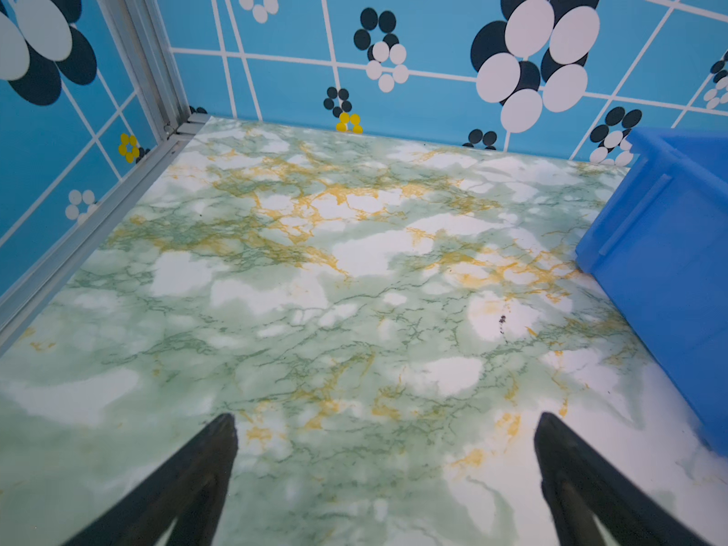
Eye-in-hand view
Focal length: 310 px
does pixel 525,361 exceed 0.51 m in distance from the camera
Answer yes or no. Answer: No.
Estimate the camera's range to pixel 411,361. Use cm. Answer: The camera is 20.7 cm from pixel 411,361.
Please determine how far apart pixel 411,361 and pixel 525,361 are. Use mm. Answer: approx 81 mm
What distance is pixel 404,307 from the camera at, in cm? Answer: Approximately 23.2 cm.
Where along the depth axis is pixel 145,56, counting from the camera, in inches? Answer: Approximately 13.7 in.
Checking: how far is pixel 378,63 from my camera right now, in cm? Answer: 36.6 cm.
